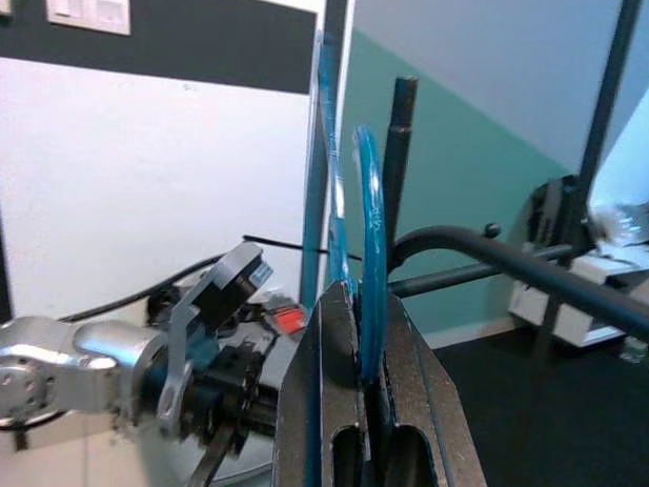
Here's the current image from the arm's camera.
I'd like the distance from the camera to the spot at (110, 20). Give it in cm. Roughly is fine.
85cm
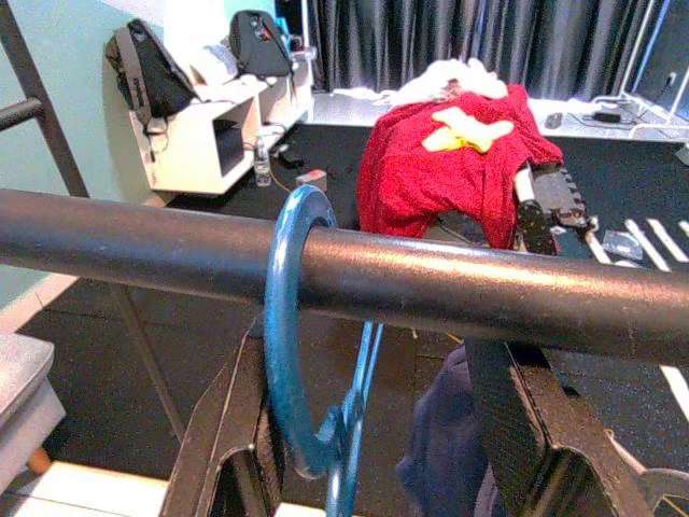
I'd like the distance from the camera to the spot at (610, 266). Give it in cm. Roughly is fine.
9cm
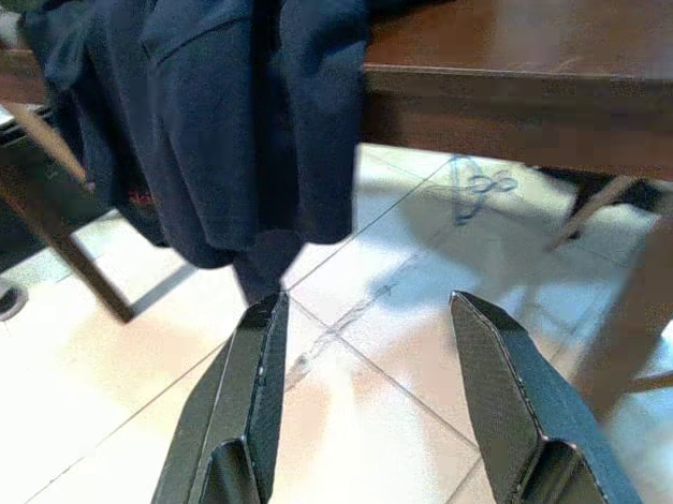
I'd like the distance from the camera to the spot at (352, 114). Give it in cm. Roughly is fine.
25cm
